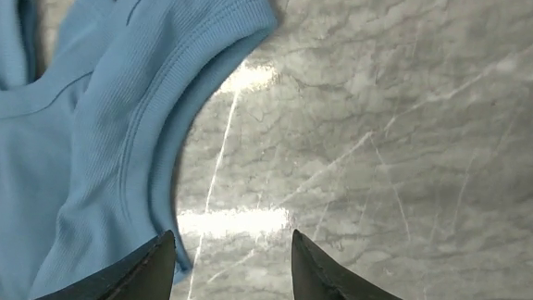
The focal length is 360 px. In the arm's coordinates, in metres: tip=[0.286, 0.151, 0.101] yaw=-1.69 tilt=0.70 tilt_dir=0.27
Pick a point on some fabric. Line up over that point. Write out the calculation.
Fabric: at (90, 133)
Spot straight below the gripper: (281, 193)
Gap right in the image ≈ -0.106 m
Gap up in the image ≈ 0.039 m
Image right, in the arm's axes = (cos(yaw), sin(yaw)) = (cos(-1.69), sin(-1.69)) = (-0.119, -0.993)
Image up, in the arm's axes = (-sin(yaw), cos(yaw)) = (0.993, -0.119)
Move = gap right * image right + gap up * image up = -0.106 * (-0.119, -0.993) + 0.039 * (0.993, -0.119) = (0.051, 0.101) m
Target = tip + move = (0.286, 0.151) + (0.051, 0.101) = (0.337, 0.252) m
Length of the move = sqrt(0.051^2 + 0.101^2) = 0.113 m
Lined up before the move (within 0.02 m)? 0.113 >= 0.02, so no
